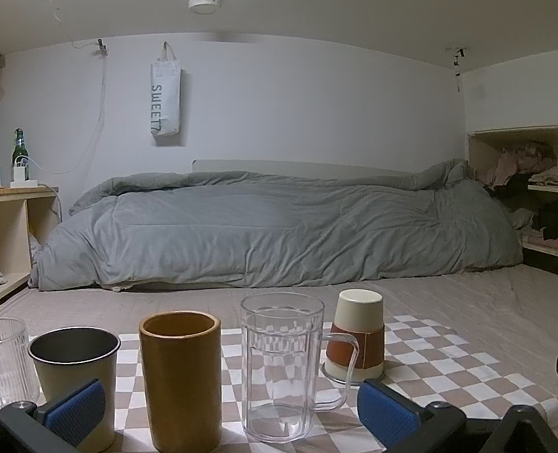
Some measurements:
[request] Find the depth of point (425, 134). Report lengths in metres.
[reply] 1.776 m
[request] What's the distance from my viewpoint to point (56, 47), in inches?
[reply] 52.3 in
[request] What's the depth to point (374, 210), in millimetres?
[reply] 1456 mm
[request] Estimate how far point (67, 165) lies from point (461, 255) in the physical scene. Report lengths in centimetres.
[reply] 161.8 cm
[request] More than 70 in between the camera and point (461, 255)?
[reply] no
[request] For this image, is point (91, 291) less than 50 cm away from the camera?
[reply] no
